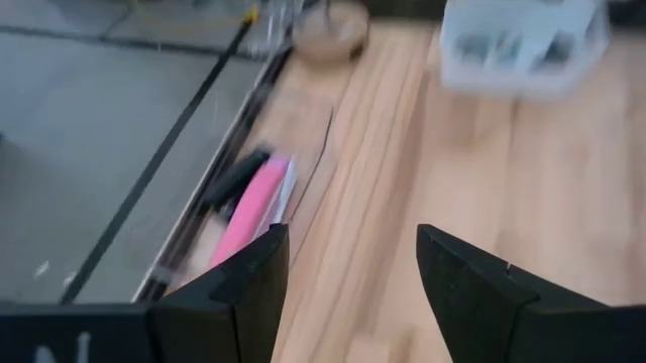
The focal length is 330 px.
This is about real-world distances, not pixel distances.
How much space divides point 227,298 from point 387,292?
0.349 m

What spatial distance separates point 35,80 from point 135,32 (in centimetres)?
75.4

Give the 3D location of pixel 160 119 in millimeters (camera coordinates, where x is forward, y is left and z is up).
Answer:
(1855, 939, 373)

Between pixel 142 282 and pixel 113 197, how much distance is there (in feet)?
4.824

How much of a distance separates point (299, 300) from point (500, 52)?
0.479m

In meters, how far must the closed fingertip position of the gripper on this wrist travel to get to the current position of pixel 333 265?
0.310

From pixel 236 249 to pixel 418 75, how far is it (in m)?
0.398

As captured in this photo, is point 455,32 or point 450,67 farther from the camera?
point 455,32

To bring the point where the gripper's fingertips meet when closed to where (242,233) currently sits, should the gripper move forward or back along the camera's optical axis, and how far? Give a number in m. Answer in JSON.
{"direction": "forward", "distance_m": 0.255}

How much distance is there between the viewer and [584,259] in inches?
14.20

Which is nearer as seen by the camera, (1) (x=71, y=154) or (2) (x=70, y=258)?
(2) (x=70, y=258)

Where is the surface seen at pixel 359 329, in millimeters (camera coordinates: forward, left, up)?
(367, -39, -163)

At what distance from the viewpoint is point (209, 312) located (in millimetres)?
51

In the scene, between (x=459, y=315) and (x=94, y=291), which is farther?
(x=94, y=291)

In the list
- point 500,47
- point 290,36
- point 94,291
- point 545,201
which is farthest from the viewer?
point 94,291

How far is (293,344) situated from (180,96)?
189.0 cm

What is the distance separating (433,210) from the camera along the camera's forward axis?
1.377 feet

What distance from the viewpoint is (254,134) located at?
53.7 cm

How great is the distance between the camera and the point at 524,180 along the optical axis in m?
0.417

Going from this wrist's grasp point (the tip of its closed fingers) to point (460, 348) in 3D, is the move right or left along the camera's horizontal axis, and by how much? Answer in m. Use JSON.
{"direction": "right", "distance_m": 0.023}

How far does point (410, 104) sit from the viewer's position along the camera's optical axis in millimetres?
510

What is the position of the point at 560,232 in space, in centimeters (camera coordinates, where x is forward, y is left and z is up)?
(37.9, -27.5, -5.6)

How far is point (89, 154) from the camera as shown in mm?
1815

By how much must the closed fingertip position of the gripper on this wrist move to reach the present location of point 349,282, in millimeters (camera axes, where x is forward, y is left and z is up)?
(285, -19, -99)

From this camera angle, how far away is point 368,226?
425mm

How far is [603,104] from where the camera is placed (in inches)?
17.75

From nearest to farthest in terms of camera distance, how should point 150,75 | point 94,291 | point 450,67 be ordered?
1. point 450,67
2. point 94,291
3. point 150,75
